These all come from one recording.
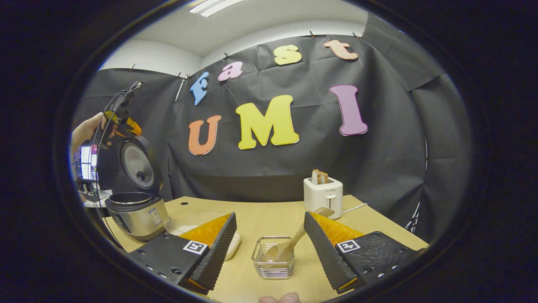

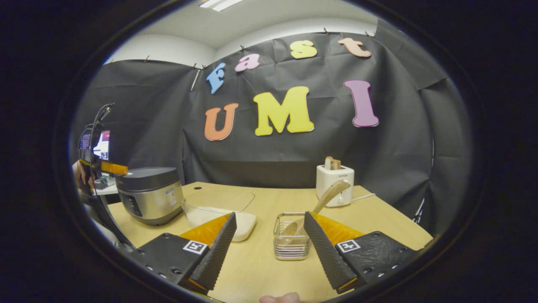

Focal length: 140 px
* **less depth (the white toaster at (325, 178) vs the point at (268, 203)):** The white toaster at (325, 178).
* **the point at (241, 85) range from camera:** 890 millimeters.
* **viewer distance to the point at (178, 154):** 1118 millimeters.
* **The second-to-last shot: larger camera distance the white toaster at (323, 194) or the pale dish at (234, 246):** The white toaster.
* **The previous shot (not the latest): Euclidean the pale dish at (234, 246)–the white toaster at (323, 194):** 344 millimeters.
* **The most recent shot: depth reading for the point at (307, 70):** 642 millimeters.
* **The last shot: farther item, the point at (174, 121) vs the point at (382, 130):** The point at (174, 121).
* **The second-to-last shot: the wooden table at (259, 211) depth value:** 665 millimeters.
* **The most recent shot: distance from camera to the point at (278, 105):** 758 millimeters.
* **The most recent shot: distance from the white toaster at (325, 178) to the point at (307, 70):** 741 millimeters.
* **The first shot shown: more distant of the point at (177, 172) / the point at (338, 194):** The point at (177, 172).
